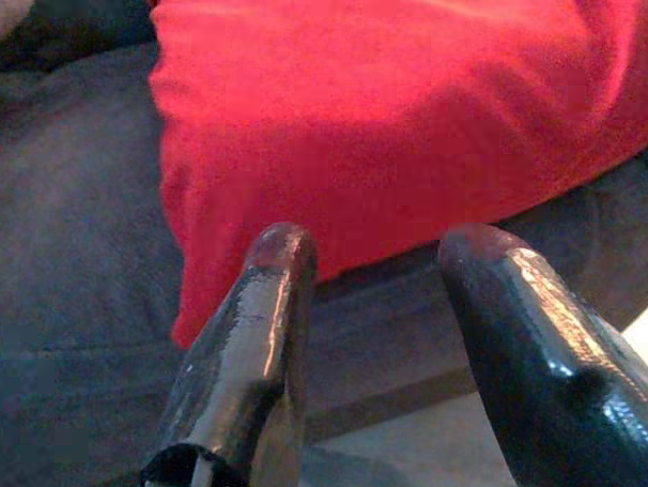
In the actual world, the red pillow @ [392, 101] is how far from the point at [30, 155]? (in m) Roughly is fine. 0.31
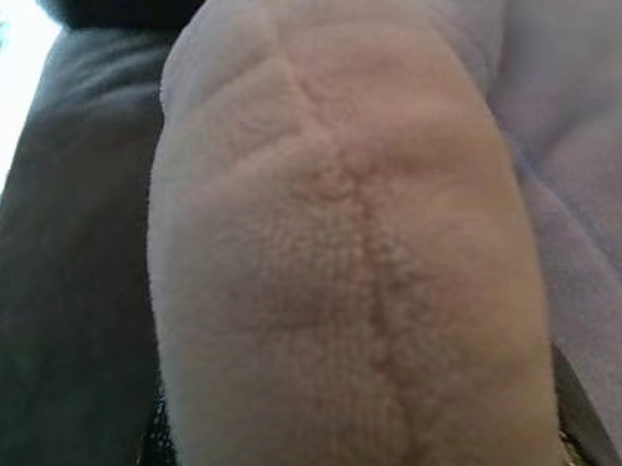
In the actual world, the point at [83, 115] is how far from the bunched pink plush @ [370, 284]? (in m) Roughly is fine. 0.56
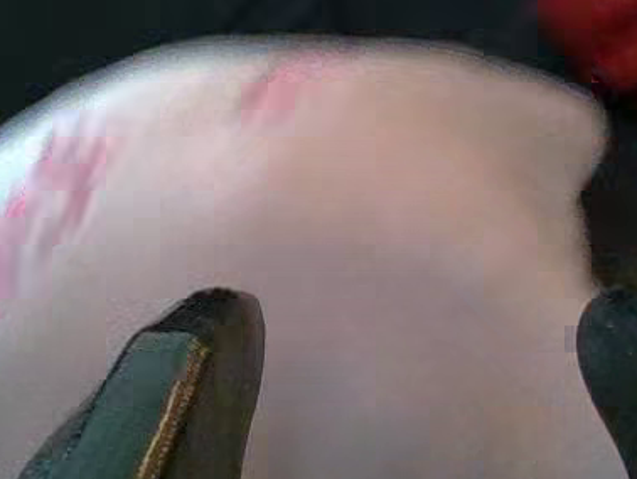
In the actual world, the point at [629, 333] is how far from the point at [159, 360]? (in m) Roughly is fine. 0.06
